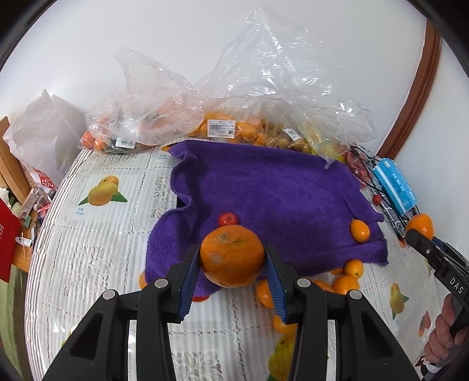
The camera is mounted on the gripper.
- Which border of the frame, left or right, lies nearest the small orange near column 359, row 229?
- Right
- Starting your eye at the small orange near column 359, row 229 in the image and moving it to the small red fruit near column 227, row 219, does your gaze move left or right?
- Left
